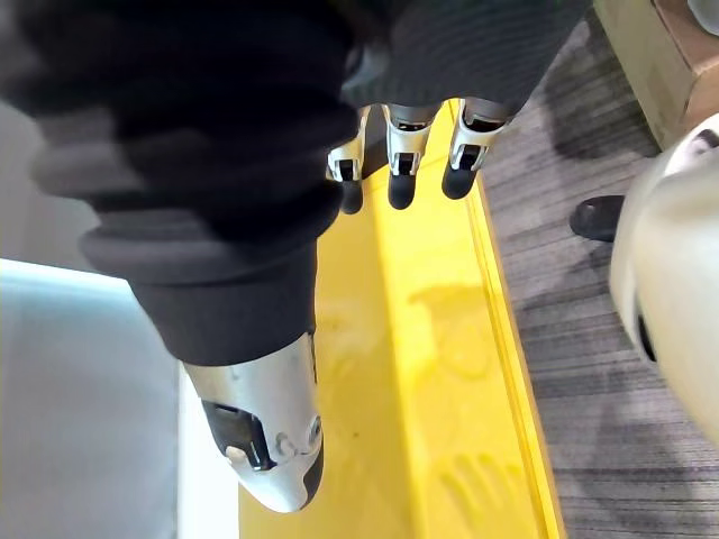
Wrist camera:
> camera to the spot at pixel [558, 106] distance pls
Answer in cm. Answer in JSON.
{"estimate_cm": 60.6}
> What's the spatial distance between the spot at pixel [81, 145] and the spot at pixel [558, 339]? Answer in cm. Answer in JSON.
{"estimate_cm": 61.5}
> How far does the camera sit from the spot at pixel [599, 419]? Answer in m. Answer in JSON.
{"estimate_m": 0.486}
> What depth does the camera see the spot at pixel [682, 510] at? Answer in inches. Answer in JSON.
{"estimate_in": 16.7}
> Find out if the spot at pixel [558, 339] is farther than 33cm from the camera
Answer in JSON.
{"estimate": true}
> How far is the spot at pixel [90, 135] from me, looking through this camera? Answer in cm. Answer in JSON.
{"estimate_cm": 4.6}
